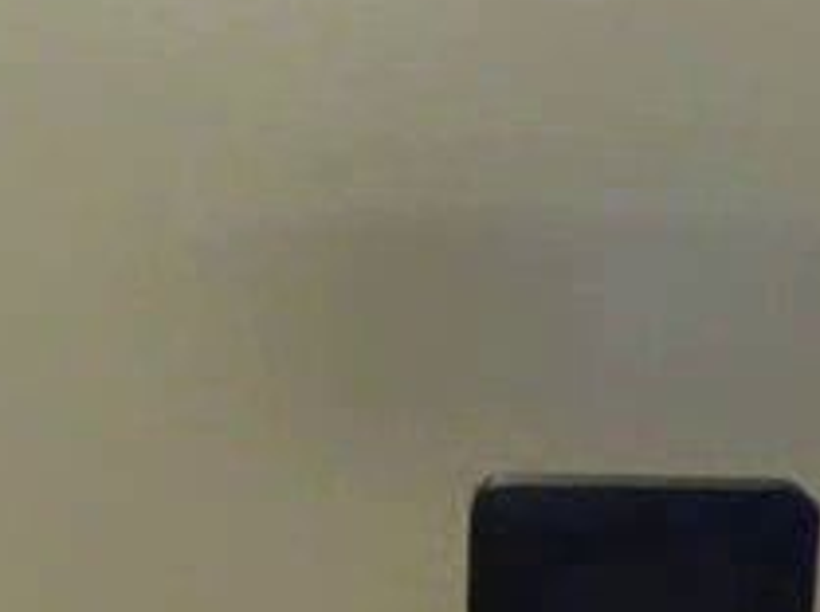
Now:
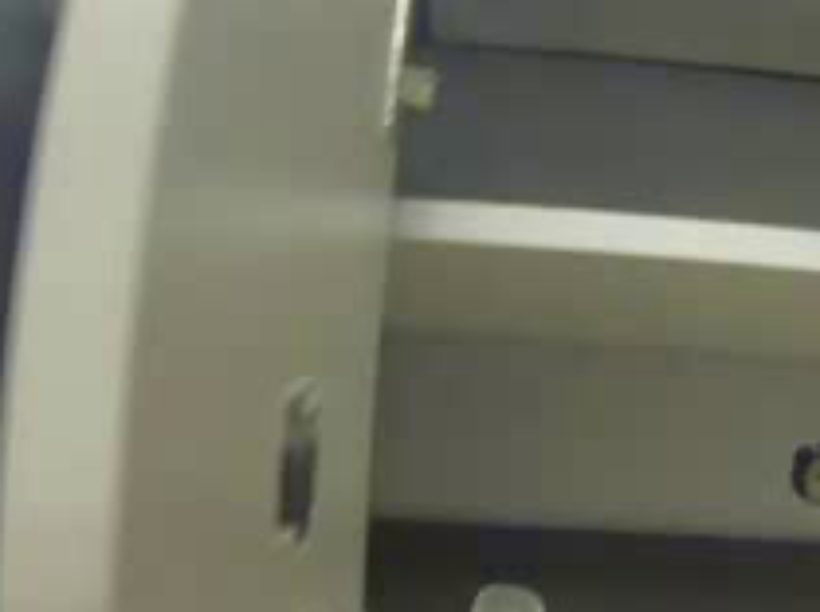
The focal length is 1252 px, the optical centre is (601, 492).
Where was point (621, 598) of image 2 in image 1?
hidden
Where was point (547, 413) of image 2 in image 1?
hidden
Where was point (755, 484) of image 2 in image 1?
hidden
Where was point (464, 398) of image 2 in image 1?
hidden
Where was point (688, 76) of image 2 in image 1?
out of view
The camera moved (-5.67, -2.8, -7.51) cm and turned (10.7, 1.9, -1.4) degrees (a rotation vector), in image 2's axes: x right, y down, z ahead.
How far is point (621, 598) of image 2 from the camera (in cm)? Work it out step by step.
In image 1: hidden, so can't triangulate
Depth ≈ 31.0 cm
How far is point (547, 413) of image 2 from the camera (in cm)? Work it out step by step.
In image 1: hidden, so can't triangulate
Depth ≈ 31.2 cm
